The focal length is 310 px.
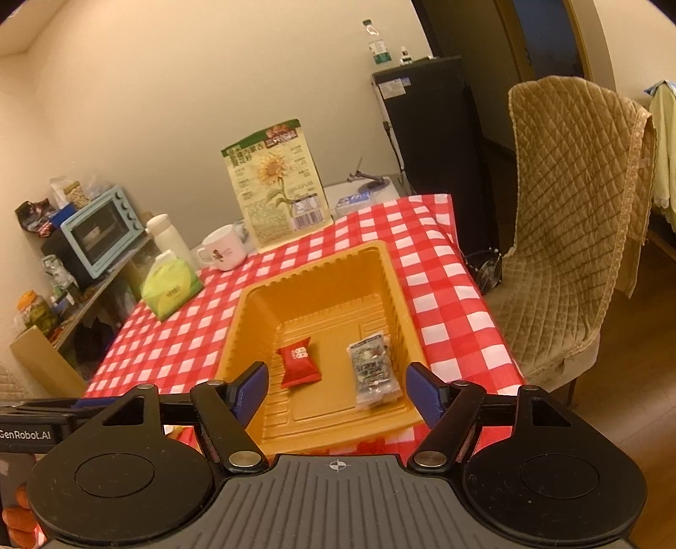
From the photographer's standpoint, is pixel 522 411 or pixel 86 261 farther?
pixel 86 261

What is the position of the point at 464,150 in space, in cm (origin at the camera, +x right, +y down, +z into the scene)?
(42.1, -46.8, 91.2)

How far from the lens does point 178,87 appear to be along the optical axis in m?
1.05

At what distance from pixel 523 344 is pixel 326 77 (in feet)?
3.80

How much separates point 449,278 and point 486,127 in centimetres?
328.9

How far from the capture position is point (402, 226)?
1.893ft

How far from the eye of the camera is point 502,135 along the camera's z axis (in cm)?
252.1

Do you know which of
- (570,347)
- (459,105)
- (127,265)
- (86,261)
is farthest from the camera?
(127,265)

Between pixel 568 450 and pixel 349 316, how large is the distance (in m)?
0.38

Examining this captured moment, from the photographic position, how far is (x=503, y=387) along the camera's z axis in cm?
26.4

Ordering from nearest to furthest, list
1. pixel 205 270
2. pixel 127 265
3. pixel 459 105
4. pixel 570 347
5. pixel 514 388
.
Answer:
pixel 514 388, pixel 570 347, pixel 205 270, pixel 459 105, pixel 127 265

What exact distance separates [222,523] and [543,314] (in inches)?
32.95

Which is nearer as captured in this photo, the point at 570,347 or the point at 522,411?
the point at 522,411

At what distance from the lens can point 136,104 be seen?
3.498 ft

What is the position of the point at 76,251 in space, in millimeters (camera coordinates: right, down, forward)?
(-1106, -171, 1000)

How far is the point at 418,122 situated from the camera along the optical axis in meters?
0.88

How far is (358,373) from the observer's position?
1.032 ft

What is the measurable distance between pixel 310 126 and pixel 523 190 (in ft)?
2.83

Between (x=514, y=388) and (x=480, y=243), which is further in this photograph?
(x=480, y=243)

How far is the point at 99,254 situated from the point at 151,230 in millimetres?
740

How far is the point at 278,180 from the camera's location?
669mm

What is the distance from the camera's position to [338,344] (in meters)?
0.39

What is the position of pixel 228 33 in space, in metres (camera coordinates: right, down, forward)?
(-0.450, -1.071, 0.924)
